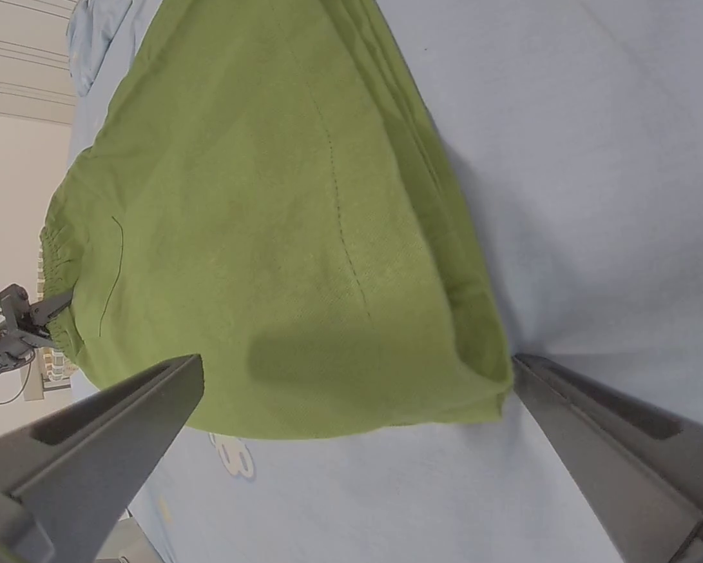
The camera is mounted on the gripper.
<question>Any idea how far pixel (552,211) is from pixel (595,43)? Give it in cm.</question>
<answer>4.4 cm</answer>
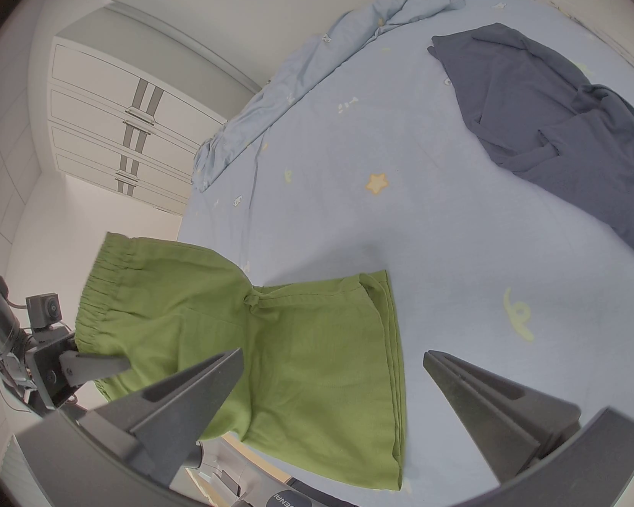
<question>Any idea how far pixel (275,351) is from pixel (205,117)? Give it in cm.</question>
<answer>145.7 cm</answer>
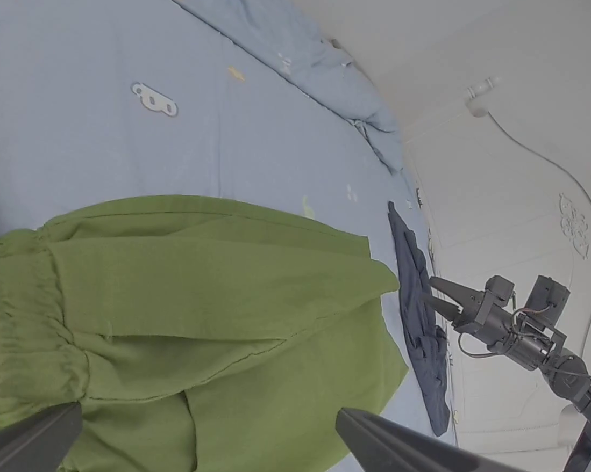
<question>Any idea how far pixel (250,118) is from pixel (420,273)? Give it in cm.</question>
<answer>63.0 cm</answer>
